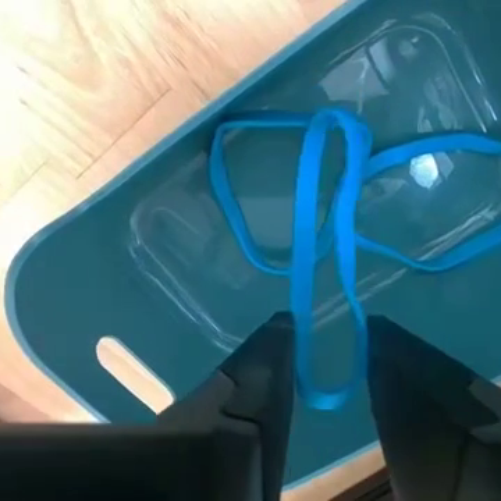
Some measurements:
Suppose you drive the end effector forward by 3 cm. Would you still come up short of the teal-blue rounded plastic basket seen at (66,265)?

Nope.

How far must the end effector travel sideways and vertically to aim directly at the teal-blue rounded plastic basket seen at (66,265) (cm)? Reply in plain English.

The in-plane displacement between the gripper axis and the teal-blue rounded plastic basket seen at (66,265) amounts to 7.1 cm to the left and 1.0 cm up.

